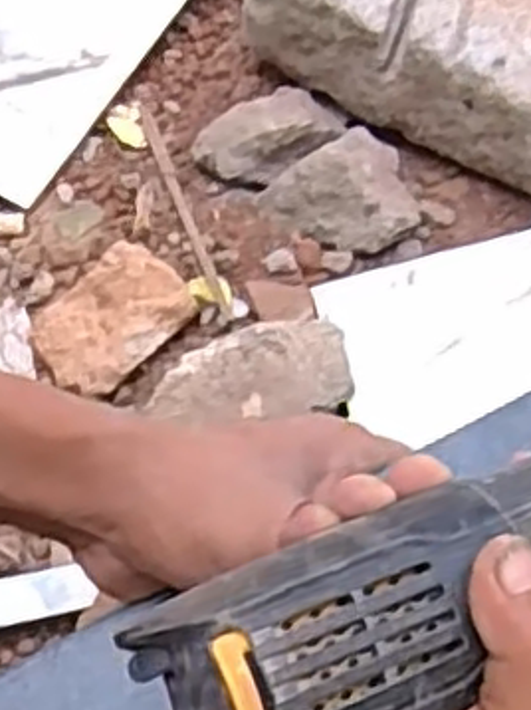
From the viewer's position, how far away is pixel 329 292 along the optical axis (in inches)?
21.67

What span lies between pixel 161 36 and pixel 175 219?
11.2 cm

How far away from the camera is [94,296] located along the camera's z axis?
1.765 feet

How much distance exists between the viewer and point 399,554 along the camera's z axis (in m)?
0.303

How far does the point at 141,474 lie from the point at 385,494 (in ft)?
0.265

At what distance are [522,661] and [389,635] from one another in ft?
0.104

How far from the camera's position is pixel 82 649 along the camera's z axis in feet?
1.310

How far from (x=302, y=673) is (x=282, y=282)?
0.289 metres

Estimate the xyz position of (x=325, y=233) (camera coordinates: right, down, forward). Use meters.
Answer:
(0.029, -0.058, 0.564)

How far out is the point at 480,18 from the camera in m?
0.535

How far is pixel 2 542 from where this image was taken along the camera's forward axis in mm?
506

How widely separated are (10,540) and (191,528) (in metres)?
0.163

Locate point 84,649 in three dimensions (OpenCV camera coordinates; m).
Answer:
(-0.057, 0.093, 0.399)

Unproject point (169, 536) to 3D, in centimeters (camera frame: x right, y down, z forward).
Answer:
(-2.8, 5.4, 37.0)

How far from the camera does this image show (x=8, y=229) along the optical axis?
0.568 m

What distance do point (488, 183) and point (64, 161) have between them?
0.691 ft

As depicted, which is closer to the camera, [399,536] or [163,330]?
[399,536]

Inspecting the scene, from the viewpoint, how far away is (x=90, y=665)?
39.8 centimetres

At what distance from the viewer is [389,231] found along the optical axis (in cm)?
55.8
